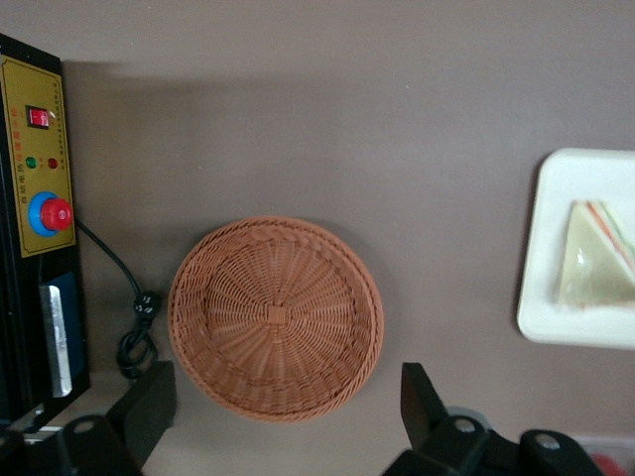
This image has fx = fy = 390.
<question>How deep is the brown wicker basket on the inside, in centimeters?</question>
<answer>4</answer>
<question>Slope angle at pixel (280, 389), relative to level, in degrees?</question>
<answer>42</answer>
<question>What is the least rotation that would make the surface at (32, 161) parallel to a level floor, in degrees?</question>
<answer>88</answer>
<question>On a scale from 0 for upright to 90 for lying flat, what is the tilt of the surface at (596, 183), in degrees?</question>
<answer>89</answer>
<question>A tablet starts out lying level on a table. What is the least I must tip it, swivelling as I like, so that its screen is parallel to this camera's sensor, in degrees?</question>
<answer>10</answer>
